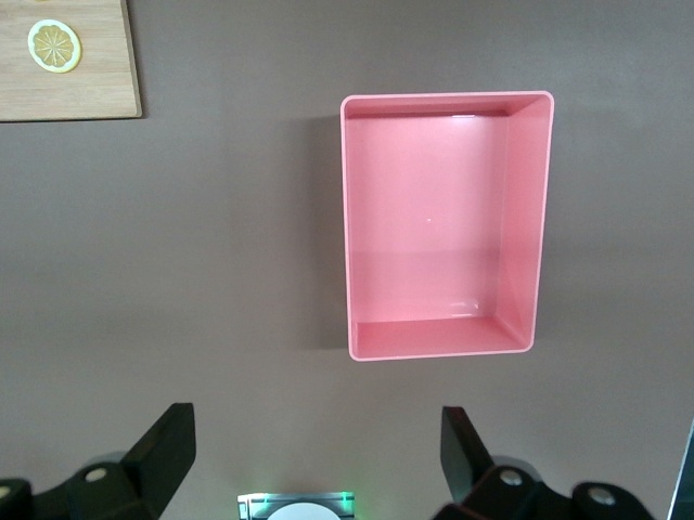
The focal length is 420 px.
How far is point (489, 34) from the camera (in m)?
0.54
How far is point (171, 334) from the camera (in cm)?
62.3
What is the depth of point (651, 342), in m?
0.67
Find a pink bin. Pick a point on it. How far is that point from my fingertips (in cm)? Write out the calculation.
Where the fingertips would meet: pixel (322, 414), depth ~ 16.4 cm
Pink bin: pixel (445, 170), depth ~ 58.2 cm
Ahead = object depth - fingertip depth = 58.2 - 16.4 = 41.8 cm
Right of the fingertips ~ 14.3 cm
Down from the fingertips ~ -18.6 cm
Distance = sqrt(ahead**2 + right**2 + down**2) = sqrt(41.8**2 + 14.3**2 + (-18.6)**2) = 47.9 cm
